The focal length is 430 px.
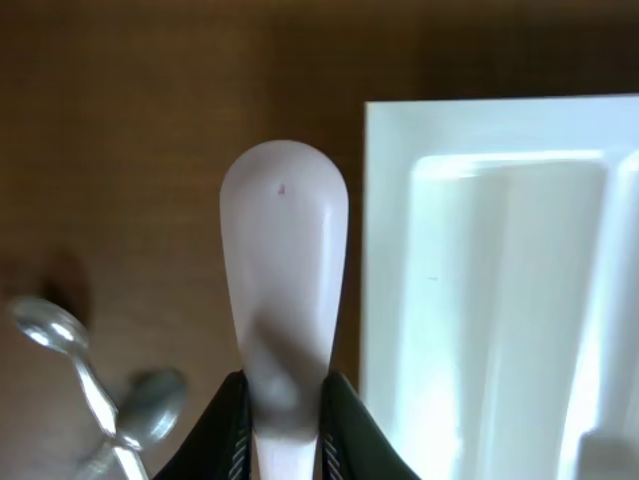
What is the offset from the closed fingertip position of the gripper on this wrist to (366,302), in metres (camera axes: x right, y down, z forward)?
(0.026, -0.009, 0.080)

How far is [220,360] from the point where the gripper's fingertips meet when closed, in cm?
14.1

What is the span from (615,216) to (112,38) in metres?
0.255

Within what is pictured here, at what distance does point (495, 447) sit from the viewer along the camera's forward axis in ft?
0.819

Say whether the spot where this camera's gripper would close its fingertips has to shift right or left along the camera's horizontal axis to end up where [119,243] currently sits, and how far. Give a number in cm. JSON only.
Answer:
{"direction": "left", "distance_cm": 9.1}

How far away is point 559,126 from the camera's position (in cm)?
16.3

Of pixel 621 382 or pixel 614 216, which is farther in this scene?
pixel 621 382

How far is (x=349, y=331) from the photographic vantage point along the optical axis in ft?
0.746

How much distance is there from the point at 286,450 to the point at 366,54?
6.51 inches

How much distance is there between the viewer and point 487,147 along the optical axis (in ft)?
0.532

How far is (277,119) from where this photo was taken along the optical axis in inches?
7.81

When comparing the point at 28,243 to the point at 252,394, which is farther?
the point at 28,243

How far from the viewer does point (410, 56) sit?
0.197 m

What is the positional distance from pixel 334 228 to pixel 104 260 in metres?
0.169

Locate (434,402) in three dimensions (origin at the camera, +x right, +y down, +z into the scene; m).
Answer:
(0.063, 0.089, 0.243)

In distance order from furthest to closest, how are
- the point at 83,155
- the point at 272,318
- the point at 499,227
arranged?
1. the point at 499,227
2. the point at 83,155
3. the point at 272,318

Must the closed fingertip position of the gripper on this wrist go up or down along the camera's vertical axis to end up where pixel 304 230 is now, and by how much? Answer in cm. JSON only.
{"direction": "up", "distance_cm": 3.6}

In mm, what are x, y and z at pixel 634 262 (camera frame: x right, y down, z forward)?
(161, 11, 230)

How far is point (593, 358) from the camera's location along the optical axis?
24.5cm

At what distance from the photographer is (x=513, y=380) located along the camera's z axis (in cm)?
24.2

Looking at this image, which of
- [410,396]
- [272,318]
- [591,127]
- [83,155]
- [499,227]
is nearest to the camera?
[272,318]

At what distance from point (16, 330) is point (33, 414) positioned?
50mm

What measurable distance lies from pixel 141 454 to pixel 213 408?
203 mm

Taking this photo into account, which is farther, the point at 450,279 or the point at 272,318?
the point at 450,279

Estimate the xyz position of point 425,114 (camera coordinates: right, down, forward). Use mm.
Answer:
(37, -45, 156)

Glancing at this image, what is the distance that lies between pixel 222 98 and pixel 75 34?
0.069 m

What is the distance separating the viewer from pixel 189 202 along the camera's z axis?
20.4 centimetres
